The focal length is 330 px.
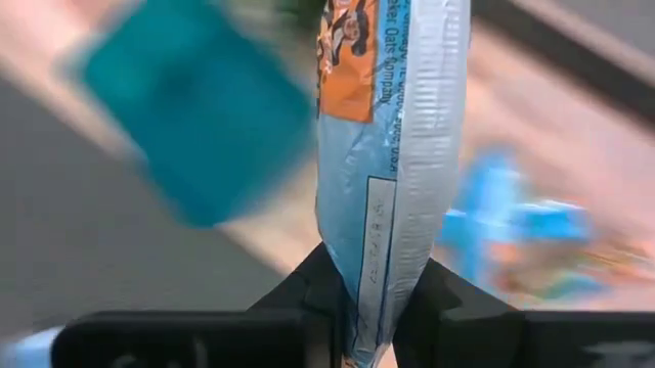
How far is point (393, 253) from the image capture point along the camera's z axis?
62 mm

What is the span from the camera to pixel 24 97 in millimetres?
357

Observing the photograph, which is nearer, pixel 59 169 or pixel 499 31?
pixel 499 31

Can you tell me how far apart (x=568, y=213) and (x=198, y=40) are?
358mm

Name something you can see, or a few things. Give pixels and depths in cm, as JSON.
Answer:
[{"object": "orange label", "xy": [349, 87], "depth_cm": 5.7}]

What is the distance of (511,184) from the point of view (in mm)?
270

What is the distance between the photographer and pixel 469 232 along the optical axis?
0.269 metres

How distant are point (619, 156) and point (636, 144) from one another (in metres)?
0.016

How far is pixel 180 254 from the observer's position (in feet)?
0.993

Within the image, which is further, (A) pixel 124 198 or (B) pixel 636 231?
(A) pixel 124 198

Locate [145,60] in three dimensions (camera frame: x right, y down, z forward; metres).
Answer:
(-0.165, -0.113, 0.297)

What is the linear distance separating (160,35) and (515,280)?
36.1 centimetres

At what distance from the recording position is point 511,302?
25.7 centimetres

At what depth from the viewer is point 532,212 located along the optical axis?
265mm

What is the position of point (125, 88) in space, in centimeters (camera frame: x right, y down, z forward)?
(-18.0, -8.7, 29.2)

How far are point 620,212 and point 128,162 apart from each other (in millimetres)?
432

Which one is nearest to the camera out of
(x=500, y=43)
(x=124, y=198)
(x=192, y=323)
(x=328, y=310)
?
(x=192, y=323)

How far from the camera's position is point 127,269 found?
30.8 cm
